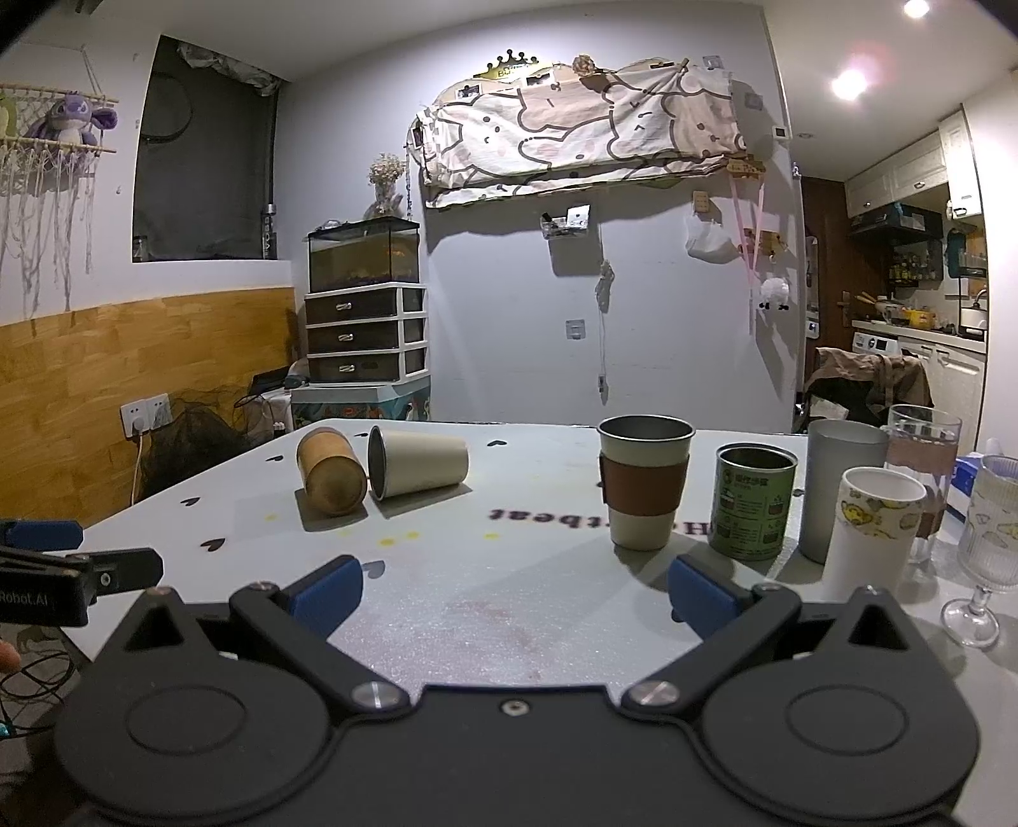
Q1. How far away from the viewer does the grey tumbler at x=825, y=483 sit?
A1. About 320 millimetres.

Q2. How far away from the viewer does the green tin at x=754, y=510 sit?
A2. About 344 millimetres.

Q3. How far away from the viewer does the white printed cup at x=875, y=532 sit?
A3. About 223 millimetres.

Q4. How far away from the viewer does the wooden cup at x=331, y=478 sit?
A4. About 460 millimetres.

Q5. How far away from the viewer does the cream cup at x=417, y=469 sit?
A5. About 502 millimetres.

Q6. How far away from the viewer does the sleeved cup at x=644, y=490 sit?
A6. About 367 millimetres.

